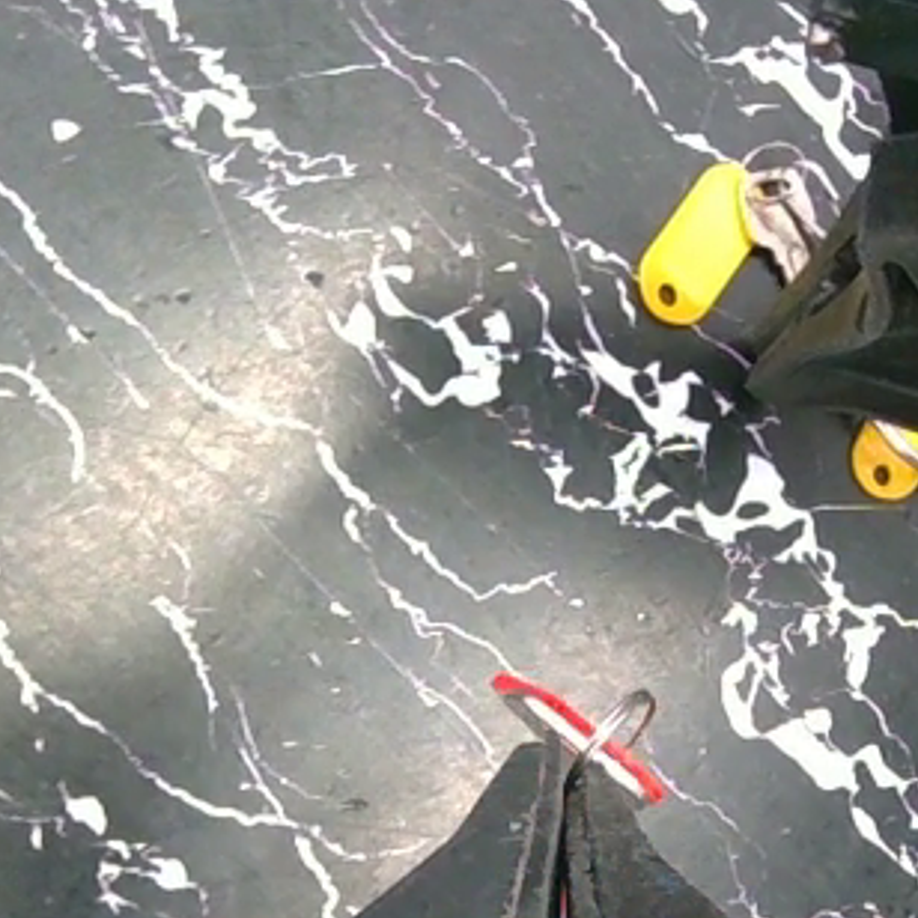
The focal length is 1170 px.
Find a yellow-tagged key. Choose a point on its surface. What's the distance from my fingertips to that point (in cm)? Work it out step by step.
Where the fingertips would meet: at (554, 779), depth ≈ 14.9 cm
Yellow-tagged key: at (698, 251), depth ≈ 30.2 cm
Ahead = object depth - fingertip depth = 30.2 - 14.9 = 15.3 cm
Right of the fingertips ≈ 3.6 cm
Down from the fingertips ≈ -11.7 cm
Straight-line distance = √(ahead² + right² + down²) = √(15.3² + 3.6² + (-11.7)²) = 19.6 cm
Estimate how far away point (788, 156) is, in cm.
31.7
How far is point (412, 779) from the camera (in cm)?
27.5
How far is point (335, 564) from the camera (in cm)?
27.0
